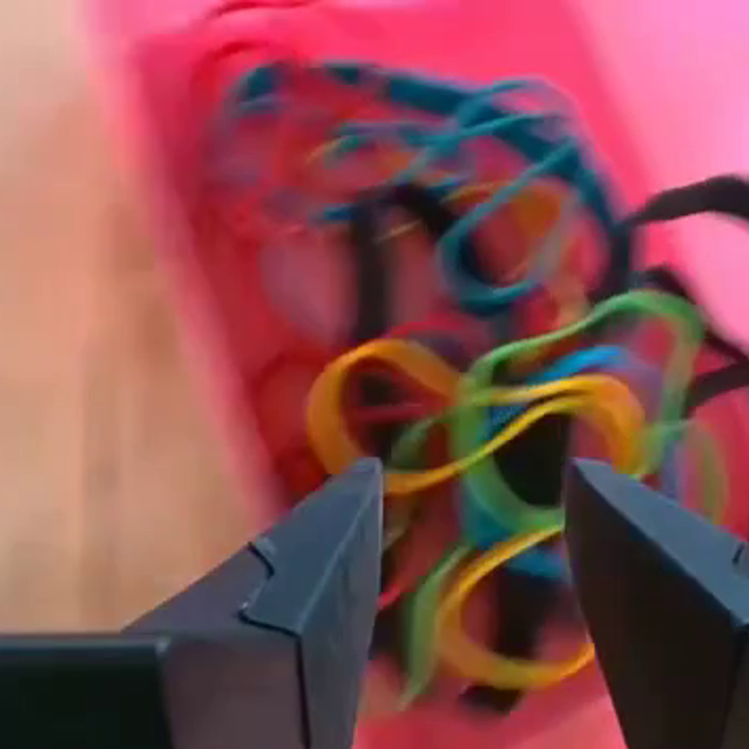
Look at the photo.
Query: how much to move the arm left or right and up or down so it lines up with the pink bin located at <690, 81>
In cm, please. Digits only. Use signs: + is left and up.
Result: [-9.2, 7.0]
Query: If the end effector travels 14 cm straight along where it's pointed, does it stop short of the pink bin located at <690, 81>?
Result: Yes
